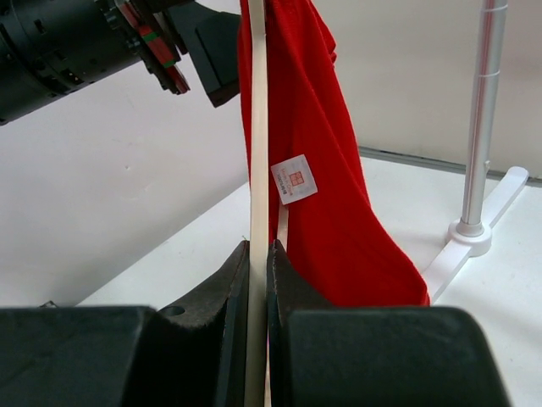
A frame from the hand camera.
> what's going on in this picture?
a dark gripper is up close to a thin pale strip and a hanging piece of red fabric with a white tag, with a metal pole on a white base off to the right and another dark robotic part at the upper left.
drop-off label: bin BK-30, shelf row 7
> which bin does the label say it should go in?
bin BK-30
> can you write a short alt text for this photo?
red fabric with a white tag hanging in front of a robot gripper.
> depth from camera for the point at pixel (330,195)
Answer in a sentence.
Along the camera's viewing axis, the point at pixel (330,195) is 7.6 inches out.
